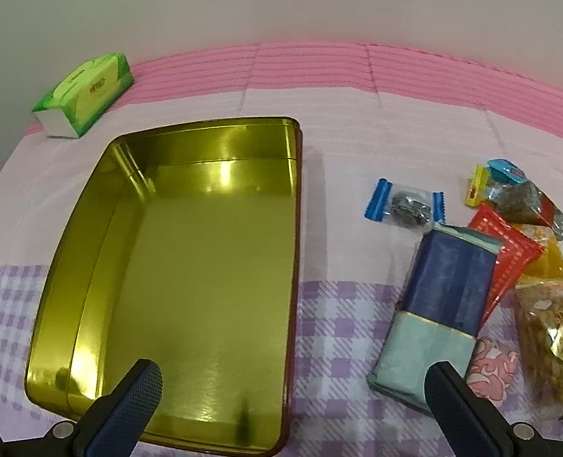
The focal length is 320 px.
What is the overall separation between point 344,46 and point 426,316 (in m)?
0.404

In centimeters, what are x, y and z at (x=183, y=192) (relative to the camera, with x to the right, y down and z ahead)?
(-8.7, -3.3, 27.2)

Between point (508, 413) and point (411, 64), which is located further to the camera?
point (411, 64)

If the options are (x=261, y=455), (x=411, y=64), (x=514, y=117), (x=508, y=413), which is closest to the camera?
(x=261, y=455)

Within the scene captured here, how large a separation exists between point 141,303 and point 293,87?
0.293 meters

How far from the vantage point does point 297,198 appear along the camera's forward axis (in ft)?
0.638

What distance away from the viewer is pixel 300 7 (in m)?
0.387

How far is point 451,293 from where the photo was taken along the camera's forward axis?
171 millimetres

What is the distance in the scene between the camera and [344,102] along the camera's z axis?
13.05 inches

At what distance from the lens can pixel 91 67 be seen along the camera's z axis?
1.178 feet

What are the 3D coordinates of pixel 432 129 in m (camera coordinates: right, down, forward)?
(0.159, -0.110, 0.301)

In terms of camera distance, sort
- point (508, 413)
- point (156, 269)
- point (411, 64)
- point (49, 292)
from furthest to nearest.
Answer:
1. point (411, 64)
2. point (156, 269)
3. point (49, 292)
4. point (508, 413)

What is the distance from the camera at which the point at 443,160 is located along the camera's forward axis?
27.4 cm

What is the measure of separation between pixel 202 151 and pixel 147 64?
0.323 metres

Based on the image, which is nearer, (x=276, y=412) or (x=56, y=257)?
(x=276, y=412)

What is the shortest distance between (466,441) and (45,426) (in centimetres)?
27.4

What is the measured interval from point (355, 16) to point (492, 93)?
226 millimetres

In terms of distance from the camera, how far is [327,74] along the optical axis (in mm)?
372

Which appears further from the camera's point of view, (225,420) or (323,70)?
(323,70)

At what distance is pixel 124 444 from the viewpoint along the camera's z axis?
6.9 centimetres

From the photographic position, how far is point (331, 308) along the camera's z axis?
0.662 feet

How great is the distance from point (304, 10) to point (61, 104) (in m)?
0.358

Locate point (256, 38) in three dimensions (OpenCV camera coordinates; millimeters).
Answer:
(-40, -302, 434)
